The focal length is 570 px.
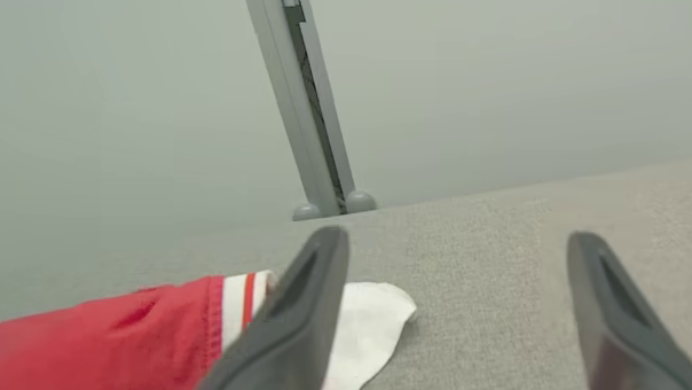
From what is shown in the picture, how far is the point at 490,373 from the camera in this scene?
24.9 centimetres

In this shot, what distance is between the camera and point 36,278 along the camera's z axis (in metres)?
0.475

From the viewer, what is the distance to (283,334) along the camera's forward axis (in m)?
0.082

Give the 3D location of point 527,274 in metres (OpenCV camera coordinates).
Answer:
(0.104, 0.046, 0.311)

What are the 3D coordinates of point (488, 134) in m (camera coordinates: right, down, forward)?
(0.180, -0.078, 0.698)

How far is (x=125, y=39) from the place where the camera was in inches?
27.41

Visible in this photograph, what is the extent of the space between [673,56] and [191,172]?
2.017 ft

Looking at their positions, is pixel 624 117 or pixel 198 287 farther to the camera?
pixel 624 117

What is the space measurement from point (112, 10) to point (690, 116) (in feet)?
2.276

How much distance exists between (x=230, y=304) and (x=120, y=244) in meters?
0.656

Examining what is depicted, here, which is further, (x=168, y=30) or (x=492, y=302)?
(x=168, y=30)

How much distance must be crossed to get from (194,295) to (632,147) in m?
0.632

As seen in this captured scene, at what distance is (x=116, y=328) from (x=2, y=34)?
642 millimetres

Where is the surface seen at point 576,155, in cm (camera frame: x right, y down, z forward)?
(29.7, -5.3, 69.1)

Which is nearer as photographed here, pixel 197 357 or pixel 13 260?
pixel 197 357

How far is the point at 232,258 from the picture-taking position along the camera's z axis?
417 millimetres

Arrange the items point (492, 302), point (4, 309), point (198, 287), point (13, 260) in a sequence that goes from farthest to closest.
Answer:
1. point (13, 260)
2. point (4, 309)
3. point (492, 302)
4. point (198, 287)

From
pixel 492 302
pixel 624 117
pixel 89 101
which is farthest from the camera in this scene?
pixel 89 101

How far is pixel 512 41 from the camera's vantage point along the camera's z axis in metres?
0.643

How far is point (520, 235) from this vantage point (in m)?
0.353

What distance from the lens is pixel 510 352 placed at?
258 millimetres

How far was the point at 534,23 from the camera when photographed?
63.0cm

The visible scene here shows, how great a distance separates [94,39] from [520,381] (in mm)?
637
